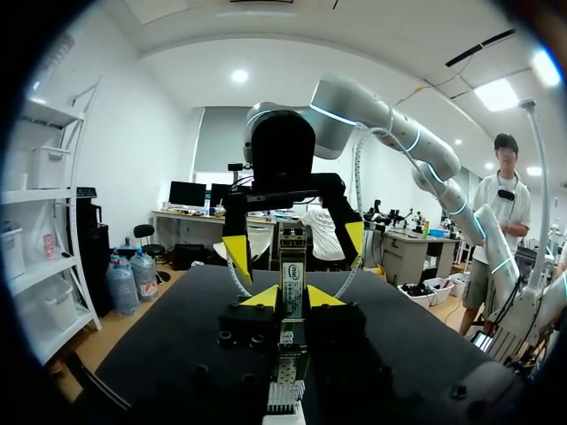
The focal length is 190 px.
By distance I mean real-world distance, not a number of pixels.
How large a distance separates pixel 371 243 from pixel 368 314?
2.06m

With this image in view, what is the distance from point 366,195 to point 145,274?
3.28 m

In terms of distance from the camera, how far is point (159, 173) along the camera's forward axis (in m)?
2.18

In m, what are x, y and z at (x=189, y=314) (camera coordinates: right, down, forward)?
(-0.219, 0.209, 0.313)

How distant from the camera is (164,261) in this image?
2187 millimetres

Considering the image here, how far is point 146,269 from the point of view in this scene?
1218 millimetres

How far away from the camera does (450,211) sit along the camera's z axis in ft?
1.60

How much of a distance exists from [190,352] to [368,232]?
8.162 feet

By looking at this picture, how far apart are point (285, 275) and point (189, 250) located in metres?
2.65

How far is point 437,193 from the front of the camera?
1.523 ft

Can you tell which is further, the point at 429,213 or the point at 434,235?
the point at 429,213

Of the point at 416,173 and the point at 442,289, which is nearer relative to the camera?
the point at 416,173

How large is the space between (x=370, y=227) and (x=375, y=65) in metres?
2.00

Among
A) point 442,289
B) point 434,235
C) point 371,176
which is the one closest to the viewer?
point 442,289

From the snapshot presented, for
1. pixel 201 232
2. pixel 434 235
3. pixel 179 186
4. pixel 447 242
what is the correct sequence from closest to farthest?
1. pixel 447 242
2. pixel 434 235
3. pixel 179 186
4. pixel 201 232

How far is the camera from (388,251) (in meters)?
1.90

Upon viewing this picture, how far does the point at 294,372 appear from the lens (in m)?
0.10

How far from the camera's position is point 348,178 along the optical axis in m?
3.01

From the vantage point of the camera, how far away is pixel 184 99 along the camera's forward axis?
2.27 metres

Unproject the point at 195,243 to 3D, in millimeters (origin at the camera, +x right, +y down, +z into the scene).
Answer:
(-1614, 442, 2795)

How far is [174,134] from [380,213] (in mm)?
3247

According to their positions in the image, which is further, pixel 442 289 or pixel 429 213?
pixel 429 213

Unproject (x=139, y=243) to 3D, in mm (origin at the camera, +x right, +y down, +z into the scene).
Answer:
(-1921, 345, 1750)
